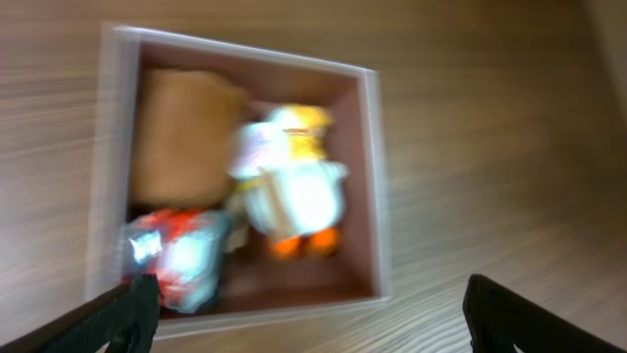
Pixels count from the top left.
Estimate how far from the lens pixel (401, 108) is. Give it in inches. 15.4 in
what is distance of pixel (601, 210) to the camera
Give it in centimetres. 51.3 cm
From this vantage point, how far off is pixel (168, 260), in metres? 0.208 m
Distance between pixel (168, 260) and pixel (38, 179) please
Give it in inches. 5.3 in
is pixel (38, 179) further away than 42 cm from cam no
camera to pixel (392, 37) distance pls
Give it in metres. 0.405 m
